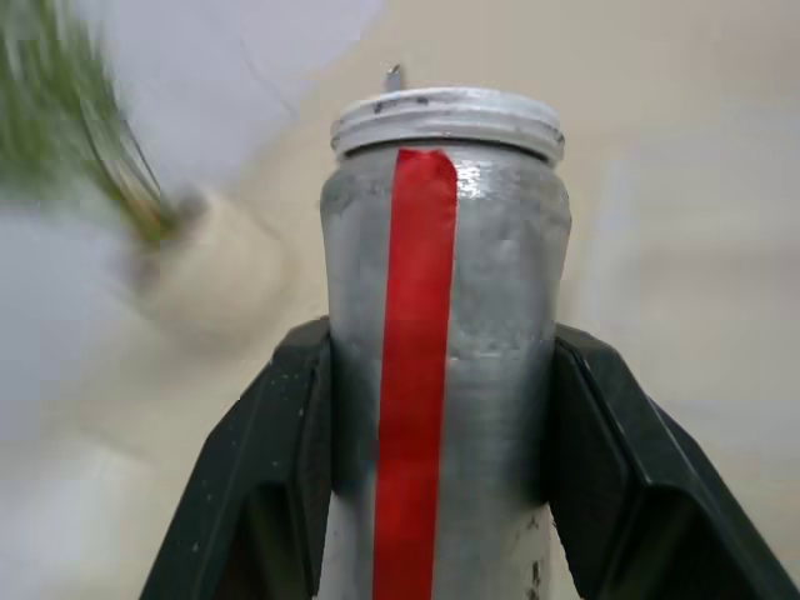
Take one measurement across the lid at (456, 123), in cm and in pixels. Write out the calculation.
Physical span: about 3.5 cm
Opposite edges: (338, 120), (559, 127)
Span in the image = sqrt((559 - 338)^2 + (127 - 120)^2) = 221 px
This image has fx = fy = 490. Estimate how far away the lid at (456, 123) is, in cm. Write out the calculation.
Distance from the camera = focal length * physical span / span in the image = 490 * 3.5 / 221 = 7.8 cm
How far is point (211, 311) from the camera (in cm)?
32.2
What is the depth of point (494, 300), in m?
0.070
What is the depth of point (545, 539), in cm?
8.1
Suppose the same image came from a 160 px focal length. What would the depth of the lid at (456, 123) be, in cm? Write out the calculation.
Distance from the camera = focal length * physical span / span in the image = 160 * 3.5 / 221 = 2.5 cm
